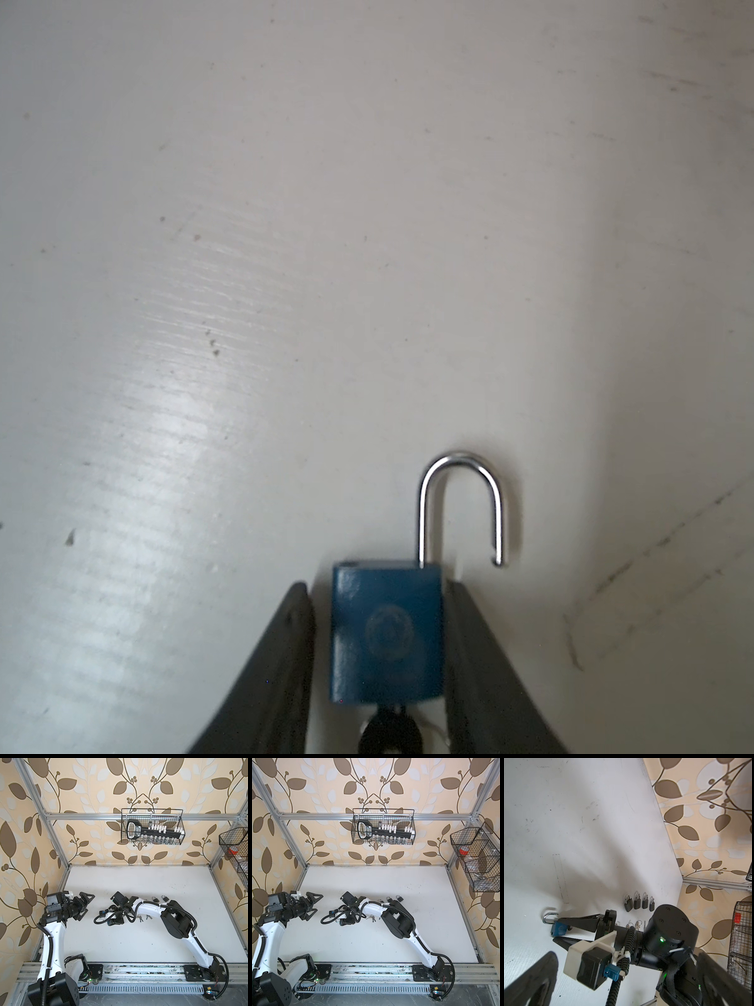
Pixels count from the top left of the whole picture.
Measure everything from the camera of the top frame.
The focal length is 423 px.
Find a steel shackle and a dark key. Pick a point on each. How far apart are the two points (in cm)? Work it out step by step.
Steel shackle: at (461, 504), depth ≈ 10.5 cm
Dark key: at (391, 730), depth ≈ 9.0 cm
Gap across the image ≈ 4.5 cm
Depth gap = 10.5 - 9.0 = 1.5 cm
Straight-line distance = √(gap across the image² + depth gap²) = √(4.5² + 1.5²) = 4.7 cm
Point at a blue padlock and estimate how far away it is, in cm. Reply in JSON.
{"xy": [388, 633], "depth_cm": 8.9}
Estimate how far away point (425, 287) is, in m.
0.117
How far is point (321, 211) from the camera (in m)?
0.121
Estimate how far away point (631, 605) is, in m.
0.101
